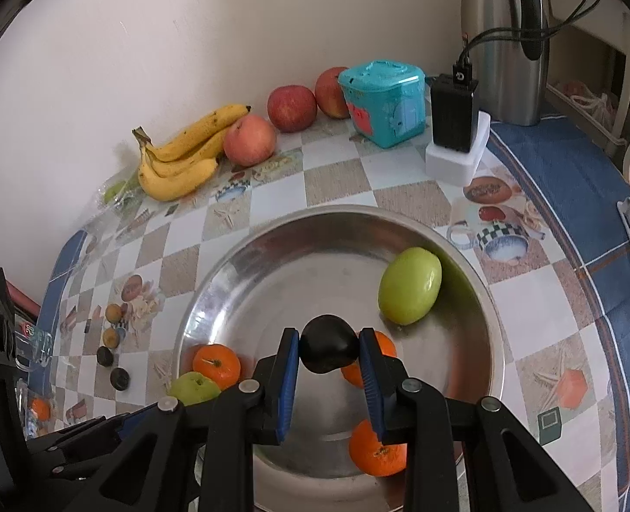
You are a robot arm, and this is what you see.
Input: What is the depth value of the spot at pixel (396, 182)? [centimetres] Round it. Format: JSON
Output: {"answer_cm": 25}
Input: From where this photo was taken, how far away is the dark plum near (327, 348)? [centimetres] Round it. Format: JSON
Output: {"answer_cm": 11}
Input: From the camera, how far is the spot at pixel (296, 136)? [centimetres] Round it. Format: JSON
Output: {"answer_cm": 36}
